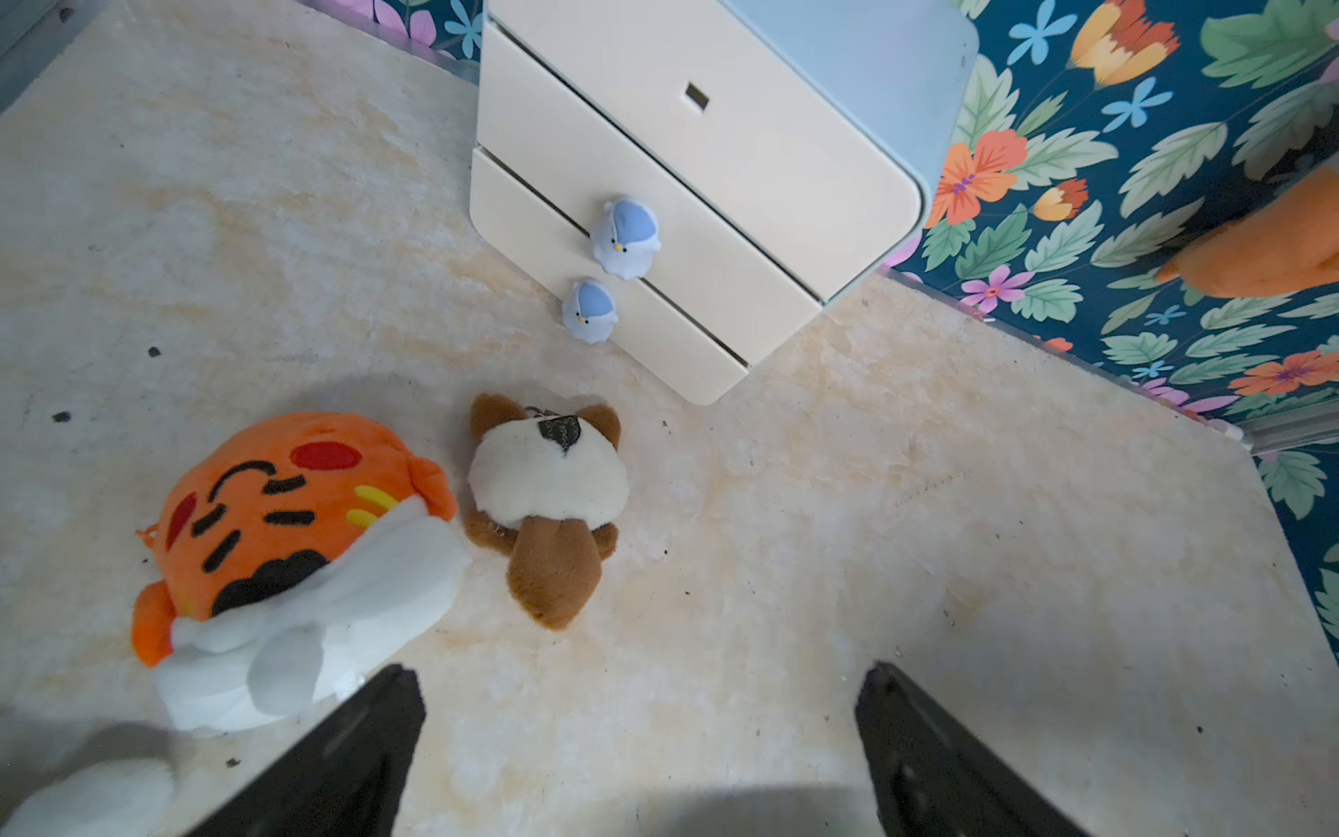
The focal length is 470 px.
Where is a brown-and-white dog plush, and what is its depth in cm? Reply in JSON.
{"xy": [546, 469], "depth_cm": 20.5}
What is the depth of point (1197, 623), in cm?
41.7
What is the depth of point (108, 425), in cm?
18.7
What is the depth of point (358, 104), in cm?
27.9
